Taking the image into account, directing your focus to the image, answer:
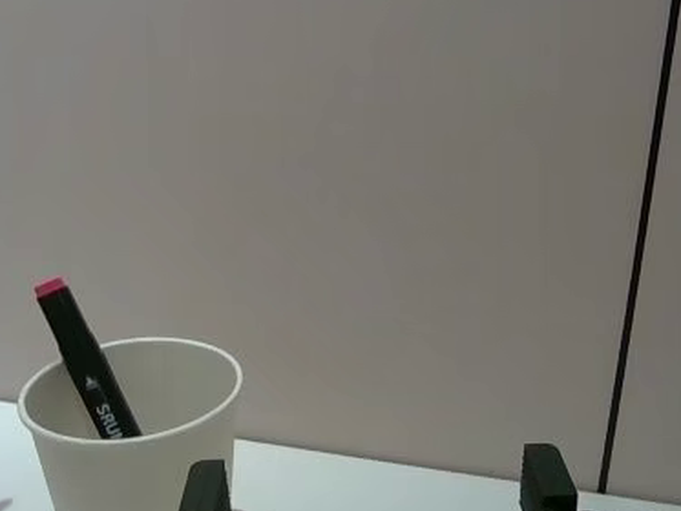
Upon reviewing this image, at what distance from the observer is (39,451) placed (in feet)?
0.930

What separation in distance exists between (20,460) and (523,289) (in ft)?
1.055

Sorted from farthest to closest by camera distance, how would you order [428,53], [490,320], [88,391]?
[490,320] → [428,53] → [88,391]

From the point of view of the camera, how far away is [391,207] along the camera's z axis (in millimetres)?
391

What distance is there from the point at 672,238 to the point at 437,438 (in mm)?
178

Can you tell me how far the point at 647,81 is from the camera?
33.3 centimetres

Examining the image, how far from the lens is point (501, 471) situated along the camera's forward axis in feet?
1.396

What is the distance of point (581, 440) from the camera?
1.329 feet

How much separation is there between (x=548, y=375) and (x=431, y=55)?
0.185 metres

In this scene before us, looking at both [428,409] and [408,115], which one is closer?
[408,115]

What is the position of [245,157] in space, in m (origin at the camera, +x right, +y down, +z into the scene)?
(-0.053, -0.055, 0.405)

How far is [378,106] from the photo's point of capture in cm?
37.4

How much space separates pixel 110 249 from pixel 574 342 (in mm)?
283

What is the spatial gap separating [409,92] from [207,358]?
16.7 cm

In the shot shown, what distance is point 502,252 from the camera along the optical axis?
1.251ft

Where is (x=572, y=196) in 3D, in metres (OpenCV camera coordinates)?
(0.118, -0.030, 0.361)

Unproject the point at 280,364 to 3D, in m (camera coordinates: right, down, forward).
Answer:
(-0.037, 0.067, 0.445)

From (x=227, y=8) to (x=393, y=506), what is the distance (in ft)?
0.946

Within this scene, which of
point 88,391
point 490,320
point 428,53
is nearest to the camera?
point 88,391

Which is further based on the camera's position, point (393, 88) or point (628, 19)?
point (393, 88)

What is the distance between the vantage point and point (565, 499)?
0.147 meters

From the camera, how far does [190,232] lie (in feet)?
1.416

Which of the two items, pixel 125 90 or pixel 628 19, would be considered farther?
pixel 125 90
